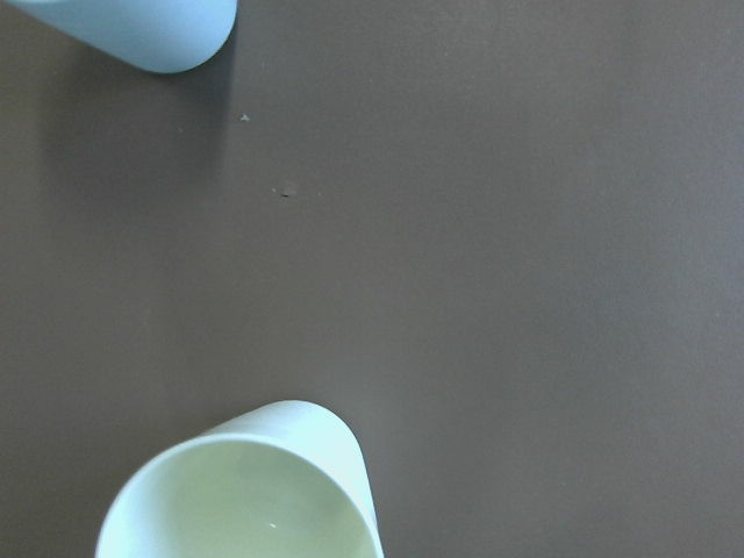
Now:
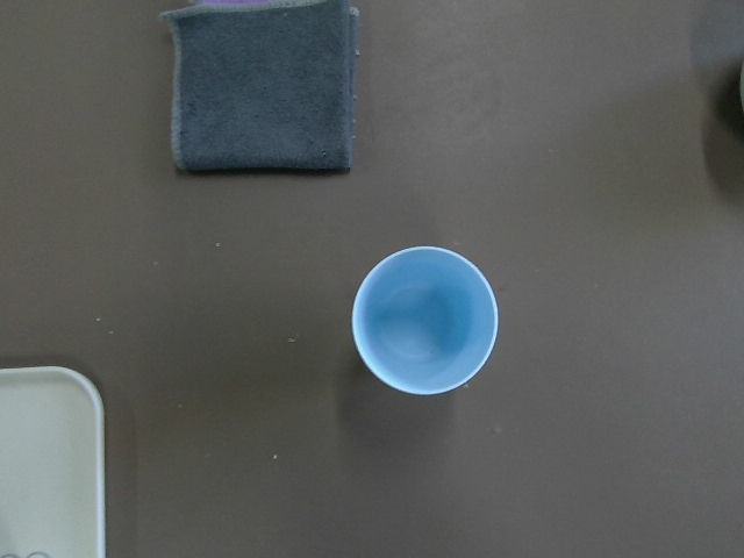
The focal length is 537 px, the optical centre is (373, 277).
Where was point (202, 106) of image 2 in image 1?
out of view
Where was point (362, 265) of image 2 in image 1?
out of view
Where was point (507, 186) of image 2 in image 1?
out of view
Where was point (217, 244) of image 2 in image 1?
out of view
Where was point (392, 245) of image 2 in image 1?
out of view
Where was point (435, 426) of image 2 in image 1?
[189, 179]
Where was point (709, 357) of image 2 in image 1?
[648, 98]
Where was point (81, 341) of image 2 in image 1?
out of view
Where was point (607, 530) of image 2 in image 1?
[446, 361]
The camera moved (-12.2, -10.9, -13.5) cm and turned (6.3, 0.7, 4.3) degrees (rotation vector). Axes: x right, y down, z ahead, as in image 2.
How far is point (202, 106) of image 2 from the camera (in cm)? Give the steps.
Match in image 1: out of view, so can't triangulate
Depth ≈ 37.3 cm
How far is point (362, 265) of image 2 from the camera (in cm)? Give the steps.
Match in image 1: out of view, so can't triangulate
Depth ≈ 37.1 cm
